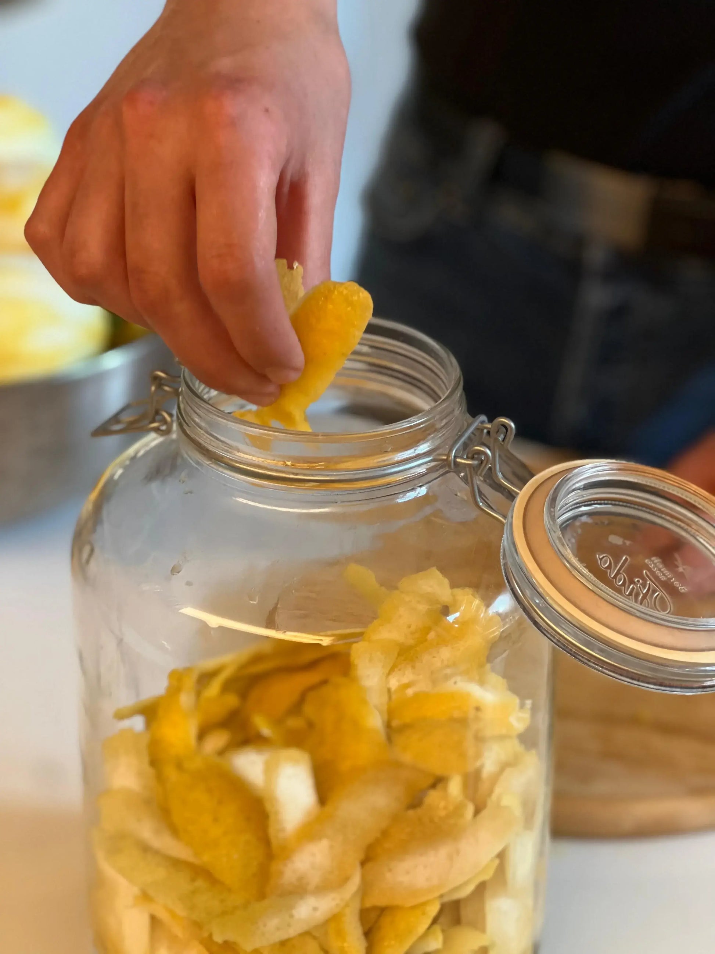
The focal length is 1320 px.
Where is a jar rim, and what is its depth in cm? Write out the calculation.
Position in the image: (342, 449)
Edges: (196, 446), (462, 392)
Size in pixels = sqrt((462 - 196)^2 + (446 - 392)^2) = 271 px
Real size ≈ 9.7 cm
Depth = focal length * real size / size in pixels = 1320 * 9.7 / 271 = 47.2 cm
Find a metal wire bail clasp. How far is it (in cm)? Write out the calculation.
Position in the image: (489, 465)
Edges: (477, 417), (504, 522)
Size in pixels = sqrt((504 - 477)^2 + (522 - 417)^2) = 108 px
Real size ≈ 4.0 cm
Depth = focal length * real size / size in pixels = 1320 * 4.0 / 108 = 48.9 cm
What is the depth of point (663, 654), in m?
0.392
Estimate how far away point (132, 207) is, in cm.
42.5
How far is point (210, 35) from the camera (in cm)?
45.7
